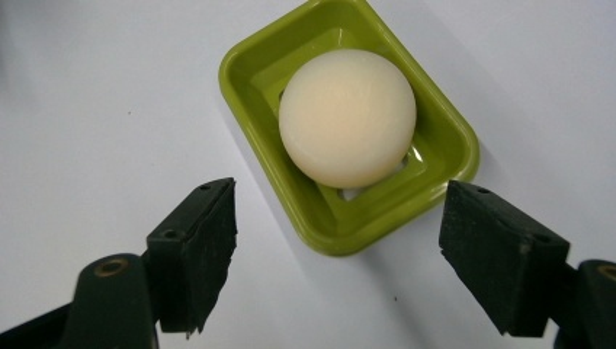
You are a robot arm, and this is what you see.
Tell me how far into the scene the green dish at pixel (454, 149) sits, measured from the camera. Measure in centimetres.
15.1 centimetres

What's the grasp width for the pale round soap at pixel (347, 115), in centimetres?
6.5 centimetres

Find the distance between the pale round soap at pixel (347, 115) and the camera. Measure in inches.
5.6 inches

